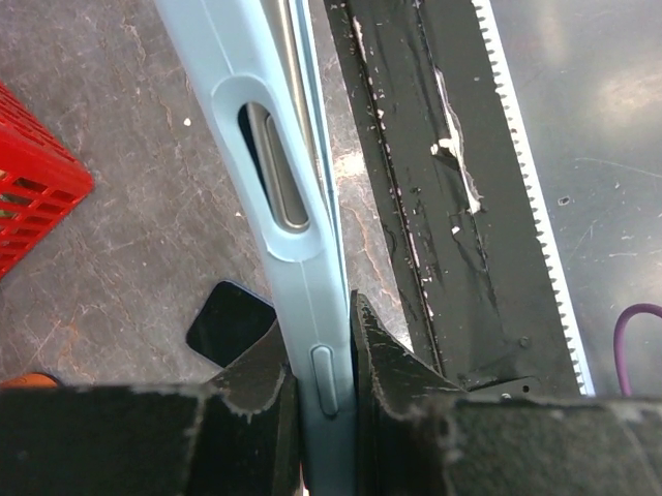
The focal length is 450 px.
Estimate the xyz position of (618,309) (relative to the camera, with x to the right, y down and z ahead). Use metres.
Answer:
(0.261, 0.056, 0.400)

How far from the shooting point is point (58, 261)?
0.411 meters

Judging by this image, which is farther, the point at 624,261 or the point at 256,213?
the point at 624,261

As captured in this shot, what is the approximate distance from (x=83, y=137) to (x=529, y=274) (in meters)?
0.429

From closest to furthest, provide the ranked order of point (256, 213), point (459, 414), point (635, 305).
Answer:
point (459, 414), point (256, 213), point (635, 305)

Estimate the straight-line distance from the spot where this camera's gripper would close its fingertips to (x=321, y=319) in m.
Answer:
0.078

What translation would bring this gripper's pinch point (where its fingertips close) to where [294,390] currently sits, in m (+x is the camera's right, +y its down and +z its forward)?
(-0.007, 0.007, -0.068)

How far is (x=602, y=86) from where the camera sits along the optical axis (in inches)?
16.05

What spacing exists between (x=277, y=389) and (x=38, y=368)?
1.404 feet

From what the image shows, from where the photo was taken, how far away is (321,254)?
0.218ft

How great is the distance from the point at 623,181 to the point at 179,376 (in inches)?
17.44

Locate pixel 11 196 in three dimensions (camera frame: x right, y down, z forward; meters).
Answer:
(-0.227, -0.036, 0.318)

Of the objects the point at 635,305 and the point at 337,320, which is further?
the point at 635,305

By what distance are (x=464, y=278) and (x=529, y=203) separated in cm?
9.1

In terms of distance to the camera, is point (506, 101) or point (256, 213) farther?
point (506, 101)

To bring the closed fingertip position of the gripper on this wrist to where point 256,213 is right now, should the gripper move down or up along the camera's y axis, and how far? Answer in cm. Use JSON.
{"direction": "up", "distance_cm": 2.4}

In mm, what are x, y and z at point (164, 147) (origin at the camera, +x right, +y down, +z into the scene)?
(-153, -93, 414)

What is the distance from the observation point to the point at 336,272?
0.069 m

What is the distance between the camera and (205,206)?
41.1cm

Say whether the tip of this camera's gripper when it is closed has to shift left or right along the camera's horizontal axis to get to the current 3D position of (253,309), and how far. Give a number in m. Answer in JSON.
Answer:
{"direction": "left", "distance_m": 0.069}

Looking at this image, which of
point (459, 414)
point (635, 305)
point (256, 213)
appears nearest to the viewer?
point (459, 414)

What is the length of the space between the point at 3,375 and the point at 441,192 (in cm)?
43.3

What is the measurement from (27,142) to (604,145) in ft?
1.538

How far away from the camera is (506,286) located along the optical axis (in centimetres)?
40.1

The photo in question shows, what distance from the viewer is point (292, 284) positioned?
0.224ft

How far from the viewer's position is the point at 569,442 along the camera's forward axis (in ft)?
0.105

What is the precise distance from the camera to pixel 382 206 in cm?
41.4
